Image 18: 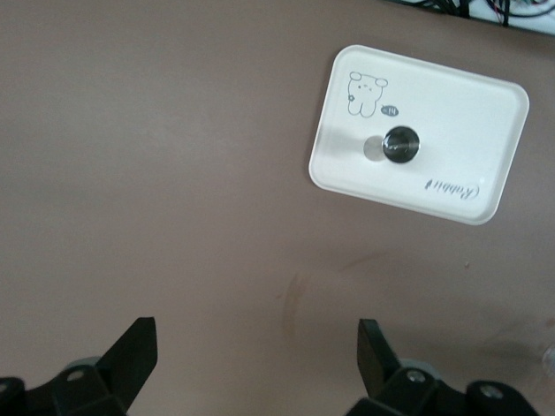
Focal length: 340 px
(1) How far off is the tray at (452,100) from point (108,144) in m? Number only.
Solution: 0.544
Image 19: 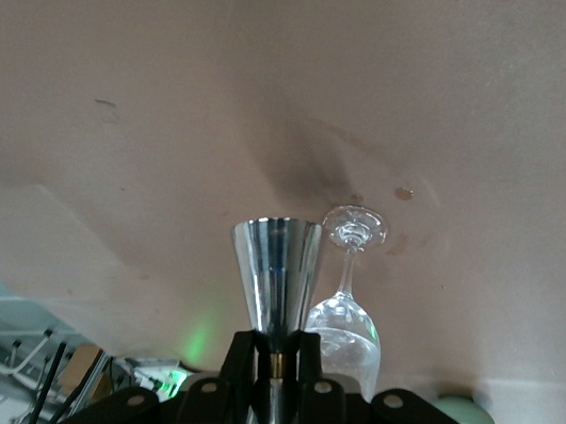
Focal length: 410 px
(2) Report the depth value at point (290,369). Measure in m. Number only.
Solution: 0.144
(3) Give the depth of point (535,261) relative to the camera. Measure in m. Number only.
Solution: 0.408
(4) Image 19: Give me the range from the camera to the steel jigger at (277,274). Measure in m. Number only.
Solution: 0.150
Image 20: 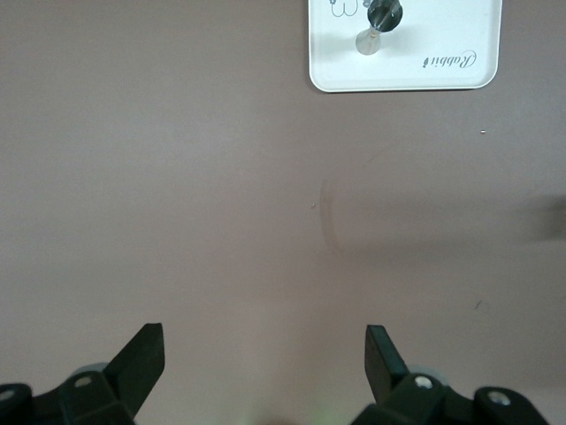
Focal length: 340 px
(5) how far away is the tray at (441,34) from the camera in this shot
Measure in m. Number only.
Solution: 0.558
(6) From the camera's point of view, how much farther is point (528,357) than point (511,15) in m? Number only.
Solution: 0.092
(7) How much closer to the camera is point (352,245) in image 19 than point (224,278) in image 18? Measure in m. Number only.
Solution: 0.117
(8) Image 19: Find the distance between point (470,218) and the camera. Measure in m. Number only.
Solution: 0.387
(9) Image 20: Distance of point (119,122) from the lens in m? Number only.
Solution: 0.597
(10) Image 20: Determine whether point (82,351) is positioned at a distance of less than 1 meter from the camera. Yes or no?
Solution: Yes.
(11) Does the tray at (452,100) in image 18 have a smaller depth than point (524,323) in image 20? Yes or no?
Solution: Yes.
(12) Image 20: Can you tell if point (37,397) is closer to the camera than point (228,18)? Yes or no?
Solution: Yes.
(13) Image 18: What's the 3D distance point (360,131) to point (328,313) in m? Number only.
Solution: 0.305
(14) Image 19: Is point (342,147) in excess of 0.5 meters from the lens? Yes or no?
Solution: No.
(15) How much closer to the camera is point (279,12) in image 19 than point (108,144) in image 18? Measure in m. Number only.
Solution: 0.252
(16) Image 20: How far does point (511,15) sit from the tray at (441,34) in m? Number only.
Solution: 0.114
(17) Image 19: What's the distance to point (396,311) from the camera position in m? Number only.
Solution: 0.537
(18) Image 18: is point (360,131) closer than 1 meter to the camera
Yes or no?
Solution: Yes.
